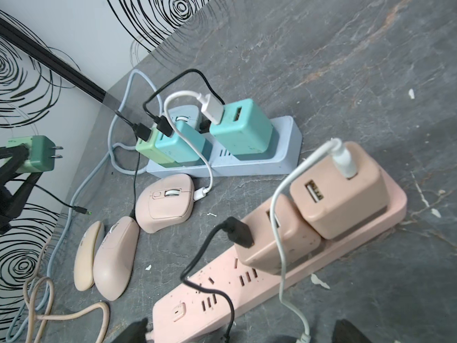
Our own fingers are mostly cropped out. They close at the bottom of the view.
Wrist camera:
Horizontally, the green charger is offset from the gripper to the left.
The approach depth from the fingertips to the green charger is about 9.1 inches.
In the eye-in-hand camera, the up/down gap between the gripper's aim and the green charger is 0.2 inches up.
